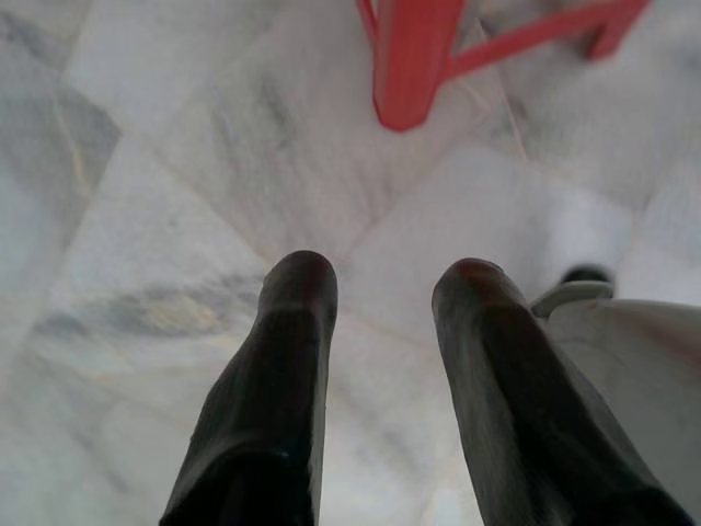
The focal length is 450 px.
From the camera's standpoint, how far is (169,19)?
25.10 inches

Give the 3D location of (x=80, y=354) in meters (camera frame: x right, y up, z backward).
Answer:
(-0.409, -0.134, -0.648)

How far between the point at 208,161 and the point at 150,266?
0.572 ft

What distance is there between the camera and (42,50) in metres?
0.655

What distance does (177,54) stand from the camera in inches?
25.04

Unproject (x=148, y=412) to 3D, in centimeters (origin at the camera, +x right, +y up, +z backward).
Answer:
(-30.4, -21.6, -64.0)

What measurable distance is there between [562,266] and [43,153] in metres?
0.768

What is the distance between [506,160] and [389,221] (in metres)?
0.179

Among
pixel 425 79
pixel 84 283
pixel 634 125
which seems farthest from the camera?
pixel 84 283

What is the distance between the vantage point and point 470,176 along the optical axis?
602 millimetres

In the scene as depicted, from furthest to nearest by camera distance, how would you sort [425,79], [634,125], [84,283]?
[84,283] > [634,125] > [425,79]

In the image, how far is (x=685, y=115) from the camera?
1.926 ft

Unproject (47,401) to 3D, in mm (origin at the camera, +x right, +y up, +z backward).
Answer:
(-461, -205, -652)

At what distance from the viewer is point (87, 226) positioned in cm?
64.7

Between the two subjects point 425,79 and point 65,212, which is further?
point 65,212

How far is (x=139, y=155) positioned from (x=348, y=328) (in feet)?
1.296

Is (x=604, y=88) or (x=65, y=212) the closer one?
(x=604, y=88)

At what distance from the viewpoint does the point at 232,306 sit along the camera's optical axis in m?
0.629

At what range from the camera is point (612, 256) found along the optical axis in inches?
23.34

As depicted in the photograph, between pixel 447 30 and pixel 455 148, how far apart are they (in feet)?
0.722

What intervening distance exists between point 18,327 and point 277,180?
0.451 m

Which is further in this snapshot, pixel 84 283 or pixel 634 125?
pixel 84 283

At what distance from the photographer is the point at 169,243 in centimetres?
63.6
